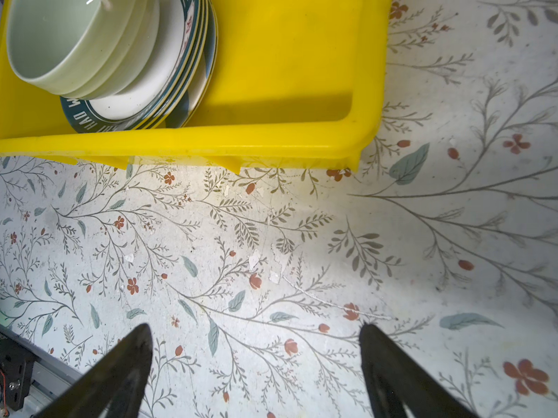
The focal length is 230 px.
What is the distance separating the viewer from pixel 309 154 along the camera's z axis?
11.1cm

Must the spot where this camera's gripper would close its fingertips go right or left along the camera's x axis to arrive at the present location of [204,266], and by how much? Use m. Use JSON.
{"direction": "left", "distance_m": 0.065}

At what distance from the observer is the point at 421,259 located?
0.175m

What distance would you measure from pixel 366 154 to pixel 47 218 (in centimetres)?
43.1

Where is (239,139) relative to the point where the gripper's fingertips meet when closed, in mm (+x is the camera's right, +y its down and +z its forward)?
(-11, -82, 23)

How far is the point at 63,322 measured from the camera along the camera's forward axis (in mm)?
287

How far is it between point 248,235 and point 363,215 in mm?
100

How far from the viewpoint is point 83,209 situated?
29.3cm

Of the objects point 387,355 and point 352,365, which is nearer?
point 387,355

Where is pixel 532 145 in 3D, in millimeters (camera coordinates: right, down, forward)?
(158, -38, 162)

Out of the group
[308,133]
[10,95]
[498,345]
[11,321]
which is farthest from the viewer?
[11,321]

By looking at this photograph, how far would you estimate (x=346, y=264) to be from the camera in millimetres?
189

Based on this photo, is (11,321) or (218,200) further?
(11,321)

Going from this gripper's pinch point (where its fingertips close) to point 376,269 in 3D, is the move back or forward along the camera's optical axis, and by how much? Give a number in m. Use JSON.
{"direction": "forward", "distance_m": 0.088}

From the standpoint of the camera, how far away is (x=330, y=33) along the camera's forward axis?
202 mm

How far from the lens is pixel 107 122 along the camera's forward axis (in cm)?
23.0

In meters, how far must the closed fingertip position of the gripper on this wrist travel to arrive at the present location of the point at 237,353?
0.140

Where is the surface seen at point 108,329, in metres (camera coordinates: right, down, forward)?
(-0.201, 0.133, 0.261)

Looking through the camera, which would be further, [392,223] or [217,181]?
[217,181]

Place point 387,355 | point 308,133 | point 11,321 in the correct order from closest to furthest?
point 387,355, point 308,133, point 11,321

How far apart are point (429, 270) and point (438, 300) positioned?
1.9 centimetres

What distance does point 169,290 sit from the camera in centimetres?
23.9

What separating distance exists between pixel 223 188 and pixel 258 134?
0.408 feet

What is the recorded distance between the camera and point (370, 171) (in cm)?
19.0

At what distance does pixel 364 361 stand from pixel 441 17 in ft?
0.741

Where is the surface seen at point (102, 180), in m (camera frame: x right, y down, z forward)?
(-0.231, -0.034, 0.285)

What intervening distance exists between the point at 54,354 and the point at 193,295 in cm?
24.0
